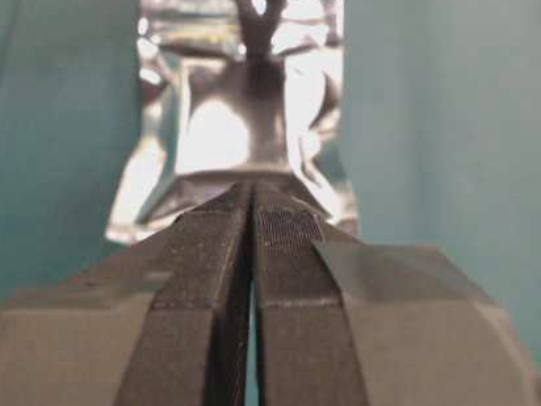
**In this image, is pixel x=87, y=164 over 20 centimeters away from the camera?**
Yes

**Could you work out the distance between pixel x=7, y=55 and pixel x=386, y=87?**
19.7 centimeters

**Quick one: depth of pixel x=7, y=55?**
43.1 centimeters

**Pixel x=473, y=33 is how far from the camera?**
45.0 centimeters

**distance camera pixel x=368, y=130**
41.2 centimeters

